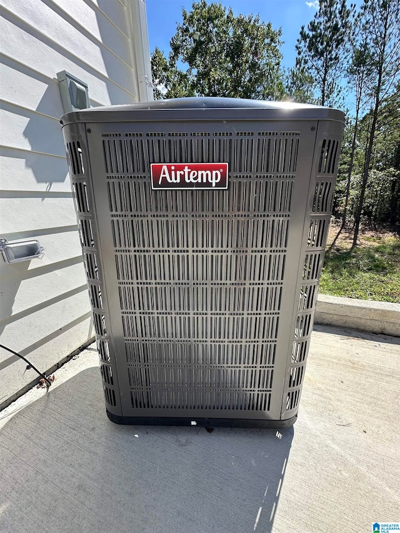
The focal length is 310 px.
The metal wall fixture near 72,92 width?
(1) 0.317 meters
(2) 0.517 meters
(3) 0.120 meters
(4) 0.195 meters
3
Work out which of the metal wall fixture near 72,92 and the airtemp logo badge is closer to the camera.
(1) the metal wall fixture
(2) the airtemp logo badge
2
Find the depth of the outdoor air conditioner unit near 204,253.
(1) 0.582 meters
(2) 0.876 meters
2
